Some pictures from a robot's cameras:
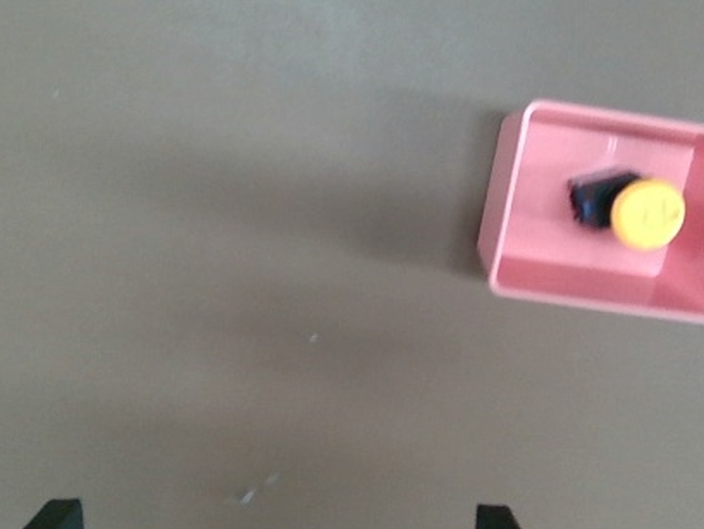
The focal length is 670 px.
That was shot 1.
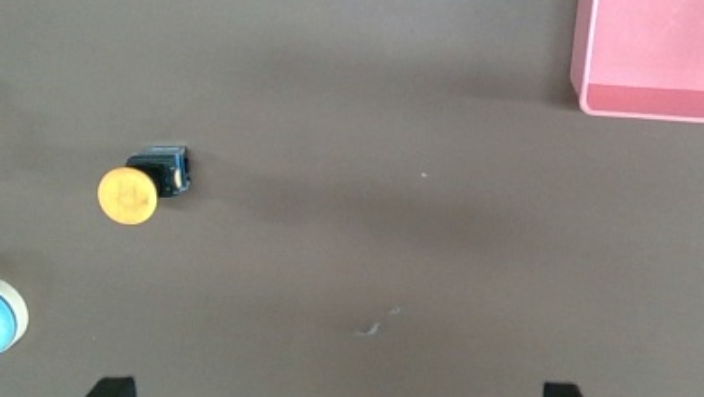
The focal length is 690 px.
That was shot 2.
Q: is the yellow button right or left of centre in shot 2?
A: left
